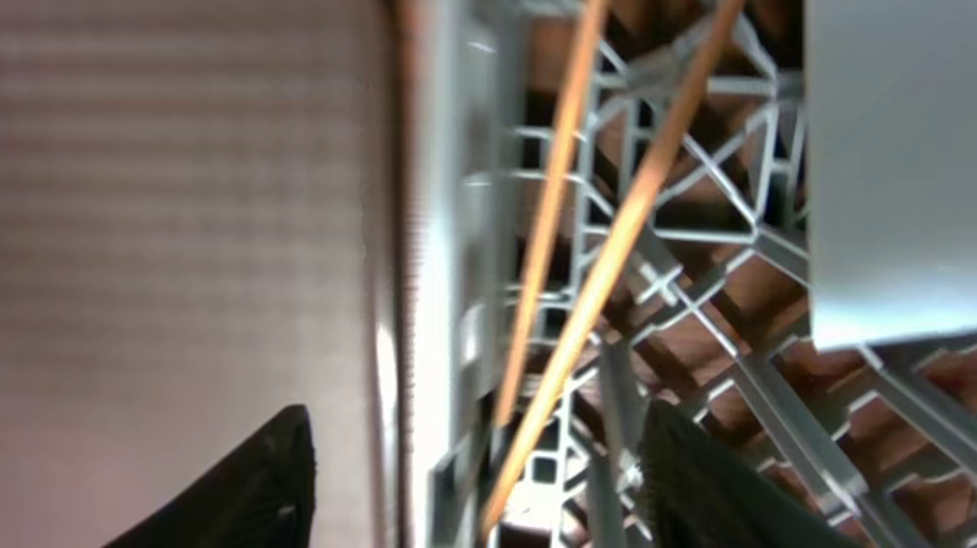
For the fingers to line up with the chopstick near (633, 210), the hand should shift 4.1 centimetres to the right.
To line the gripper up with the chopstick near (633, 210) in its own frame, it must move 1.5 centimetres up.
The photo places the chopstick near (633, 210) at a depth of 15.5 centimetres.
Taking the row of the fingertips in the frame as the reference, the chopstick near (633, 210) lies above it.
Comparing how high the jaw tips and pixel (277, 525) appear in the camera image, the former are higher.
